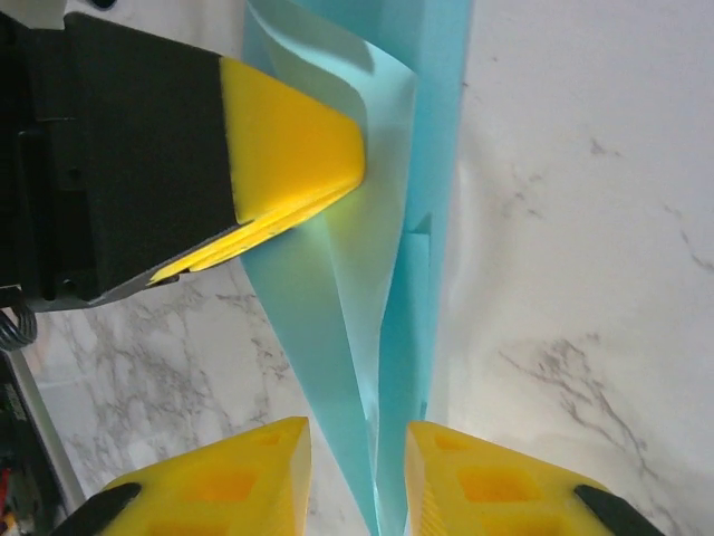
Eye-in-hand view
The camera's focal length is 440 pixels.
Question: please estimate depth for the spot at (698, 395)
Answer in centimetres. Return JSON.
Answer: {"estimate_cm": 8.6}

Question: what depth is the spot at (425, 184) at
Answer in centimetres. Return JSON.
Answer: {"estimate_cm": 12.1}

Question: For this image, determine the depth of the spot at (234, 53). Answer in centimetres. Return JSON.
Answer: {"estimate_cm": 17.5}

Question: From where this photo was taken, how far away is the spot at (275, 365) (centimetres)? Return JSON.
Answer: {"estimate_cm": 16.4}

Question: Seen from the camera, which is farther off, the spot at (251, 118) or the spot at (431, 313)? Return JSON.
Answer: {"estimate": "spot at (431, 313)"}

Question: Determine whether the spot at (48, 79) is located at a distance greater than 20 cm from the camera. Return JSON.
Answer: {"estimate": false}

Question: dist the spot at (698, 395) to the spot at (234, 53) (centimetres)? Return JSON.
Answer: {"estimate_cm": 18.4}

